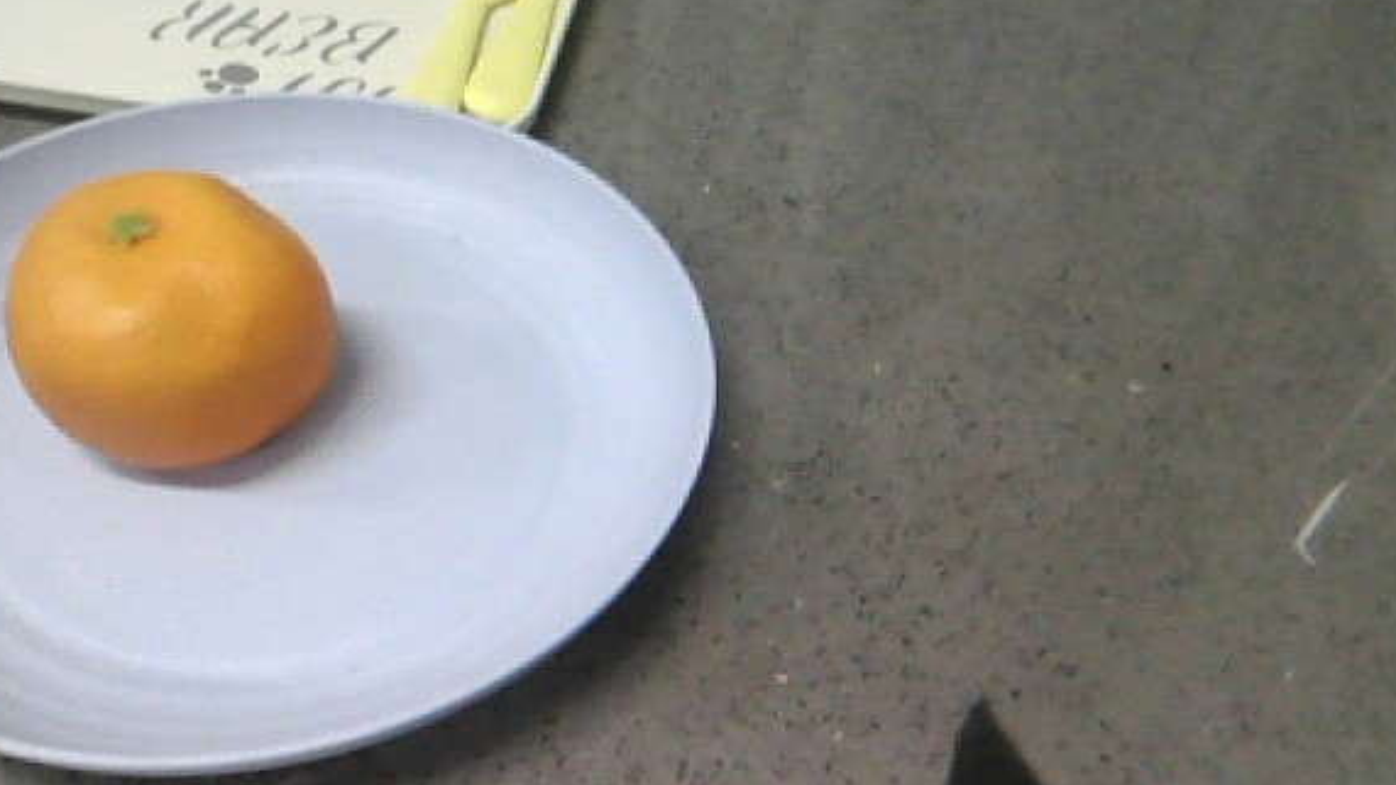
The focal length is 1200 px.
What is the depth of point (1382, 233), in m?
0.401
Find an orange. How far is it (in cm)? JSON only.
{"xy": [172, 324], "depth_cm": 27.0}
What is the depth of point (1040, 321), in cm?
36.5
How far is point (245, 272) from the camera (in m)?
0.278
